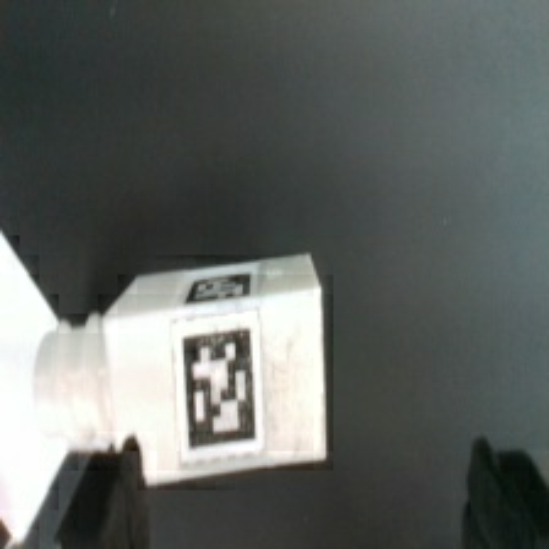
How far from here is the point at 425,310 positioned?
0.480ft

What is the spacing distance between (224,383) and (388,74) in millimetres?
82

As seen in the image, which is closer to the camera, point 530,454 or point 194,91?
point 194,91

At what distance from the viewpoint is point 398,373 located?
0.149 m

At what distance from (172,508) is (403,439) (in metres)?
0.091

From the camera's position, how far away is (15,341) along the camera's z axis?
0.142 m

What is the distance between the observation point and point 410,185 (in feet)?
0.462

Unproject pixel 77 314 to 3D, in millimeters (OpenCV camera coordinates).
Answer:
(-73, 9, 142)

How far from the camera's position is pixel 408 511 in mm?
155

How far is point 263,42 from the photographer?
0.133 meters

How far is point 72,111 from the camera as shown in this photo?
13.4cm

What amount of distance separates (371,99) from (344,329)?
0.048m

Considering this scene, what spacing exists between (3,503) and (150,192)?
0.297 ft

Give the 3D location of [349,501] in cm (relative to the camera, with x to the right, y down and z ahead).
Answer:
(2.8, 5.2, 15.4)

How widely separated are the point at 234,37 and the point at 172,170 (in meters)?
0.034

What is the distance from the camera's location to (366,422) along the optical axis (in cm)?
15.1

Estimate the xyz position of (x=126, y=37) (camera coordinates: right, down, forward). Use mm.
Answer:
(-52, -44, 132)

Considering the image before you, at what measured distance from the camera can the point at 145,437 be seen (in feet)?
0.381
